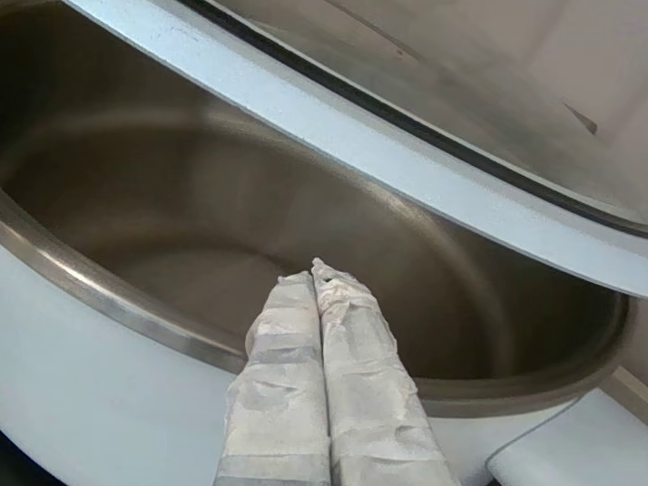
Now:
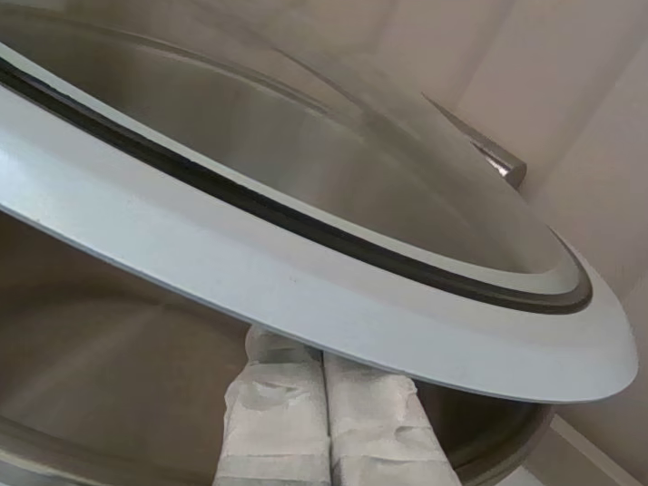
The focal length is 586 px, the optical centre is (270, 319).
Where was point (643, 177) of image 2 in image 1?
out of view
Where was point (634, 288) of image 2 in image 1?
out of view
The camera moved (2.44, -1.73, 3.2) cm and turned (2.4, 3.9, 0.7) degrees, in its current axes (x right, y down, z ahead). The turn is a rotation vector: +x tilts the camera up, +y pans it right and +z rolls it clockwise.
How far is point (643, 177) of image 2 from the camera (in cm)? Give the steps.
Match in image 1: out of view, so can't triangulate
Estimated depth: about 31.8 cm
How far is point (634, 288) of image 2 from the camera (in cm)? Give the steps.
Match in image 1: out of view, so can't triangulate
Estimated depth: about 33.0 cm
